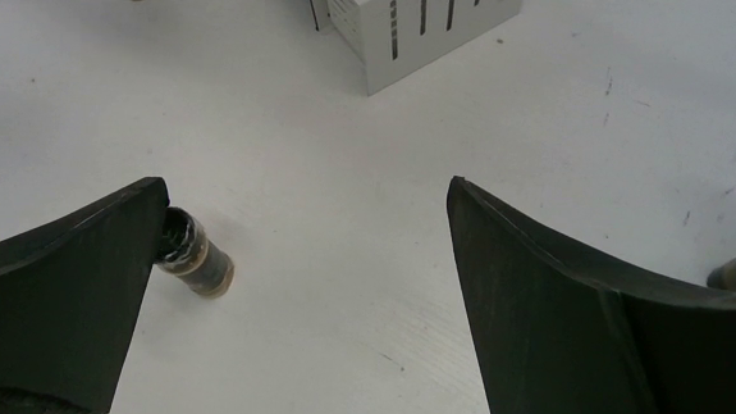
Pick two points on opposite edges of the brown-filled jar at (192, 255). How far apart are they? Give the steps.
Physical size ≈ 3.6 cm
Endpoints: (178, 277), (207, 235)
Apparent size = √((207 − 178)² + (277 − 235)²) = 51 px
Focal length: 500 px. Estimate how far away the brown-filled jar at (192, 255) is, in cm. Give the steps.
Depth = focal length × physical size / apparent size = 500 × 3.6 / 51 = 35.3 cm
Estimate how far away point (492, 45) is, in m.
0.516
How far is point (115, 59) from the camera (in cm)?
58.4
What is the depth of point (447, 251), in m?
0.412
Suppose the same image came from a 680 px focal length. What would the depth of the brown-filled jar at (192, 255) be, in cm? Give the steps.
Depth = focal length × physical size / apparent size = 680 × 3.6 / 51 = 48.0 cm
